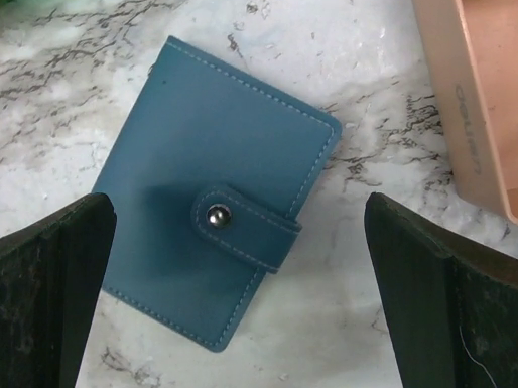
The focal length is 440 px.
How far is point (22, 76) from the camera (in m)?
0.193
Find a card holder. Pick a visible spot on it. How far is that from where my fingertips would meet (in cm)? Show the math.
Where the fingertips would meet: pixel (237, 204), depth ≈ 14.9 cm
Card holder: pixel (211, 156), depth ≈ 16.8 cm
Forward = object depth - fingertip depth = 16.8 - 14.9 = 1.9 cm
Right of the fingertips ≈ -1.1 cm
Down from the fingertips ≈ -1.6 cm
Straight-line distance = √(forward² + right² + down²) = √(1.9² + (-1.1)² + (-1.6)²) = 2.7 cm
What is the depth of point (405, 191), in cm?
17.7
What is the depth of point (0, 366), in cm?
8.4
